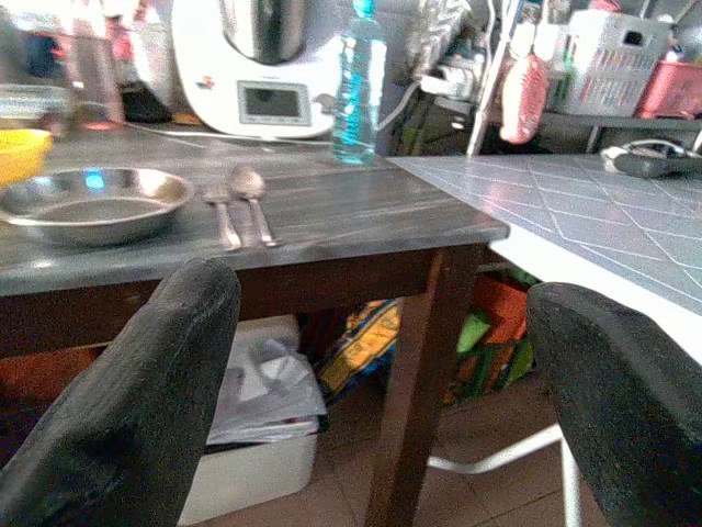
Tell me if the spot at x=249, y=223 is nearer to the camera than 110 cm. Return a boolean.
True

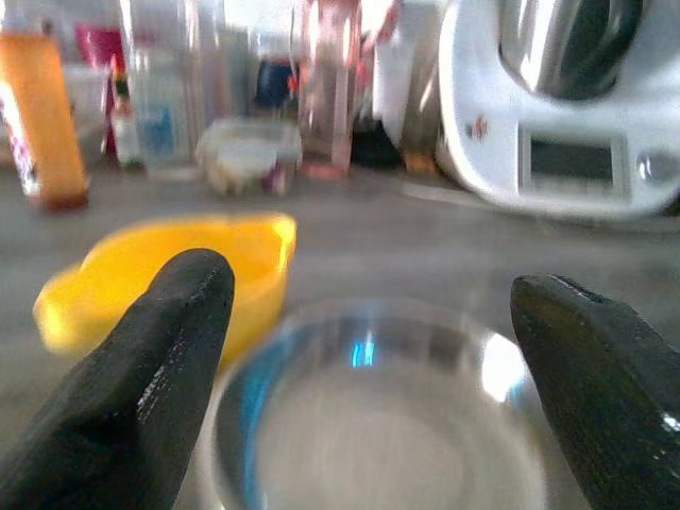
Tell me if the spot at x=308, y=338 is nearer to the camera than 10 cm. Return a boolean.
False

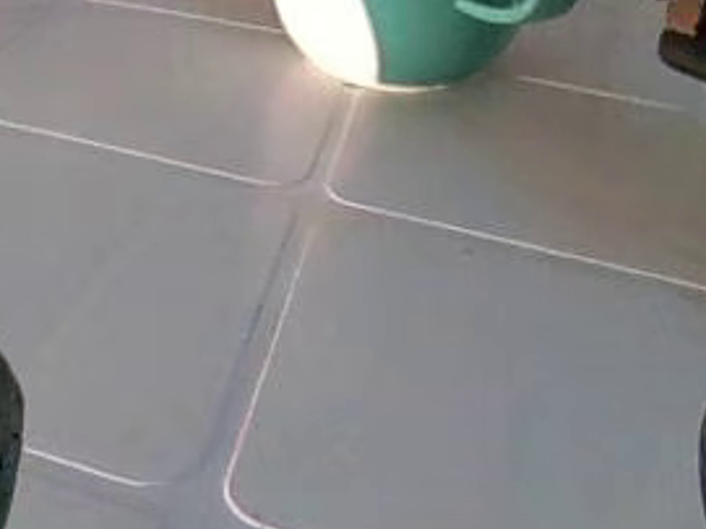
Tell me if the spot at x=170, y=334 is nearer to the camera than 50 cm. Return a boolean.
True

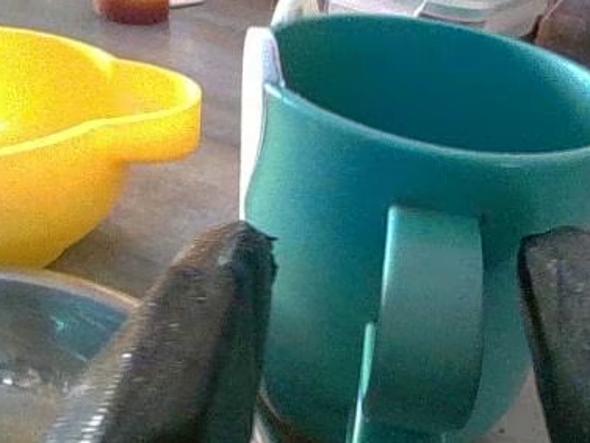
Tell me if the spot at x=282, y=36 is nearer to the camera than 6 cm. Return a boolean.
False

